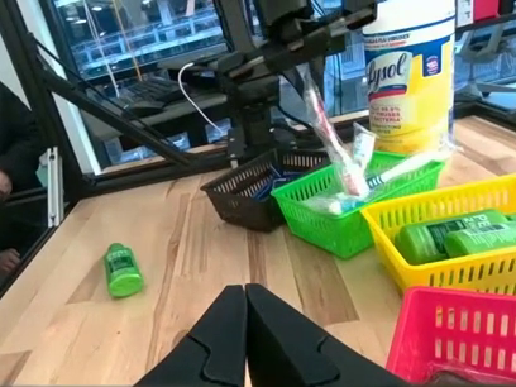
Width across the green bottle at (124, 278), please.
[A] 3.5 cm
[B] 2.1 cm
[A] 3.5 cm
